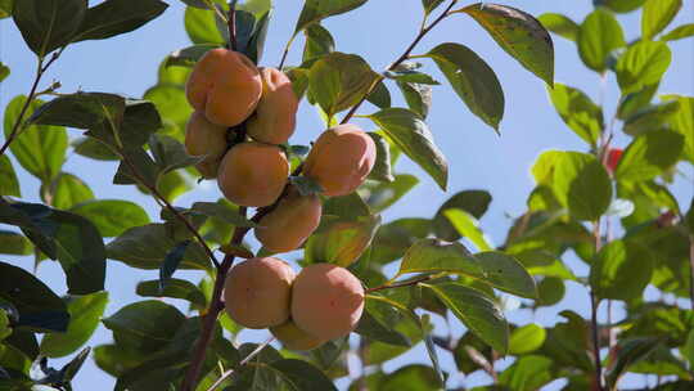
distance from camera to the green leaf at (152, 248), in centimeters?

about 118.5 centimeters

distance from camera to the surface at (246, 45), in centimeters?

about 117.5 centimeters

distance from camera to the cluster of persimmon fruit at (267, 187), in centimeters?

about 110.5 centimeters

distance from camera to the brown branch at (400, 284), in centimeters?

about 121.6 centimeters

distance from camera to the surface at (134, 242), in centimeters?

about 117.5 centimeters

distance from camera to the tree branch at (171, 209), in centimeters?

about 112.1 centimeters

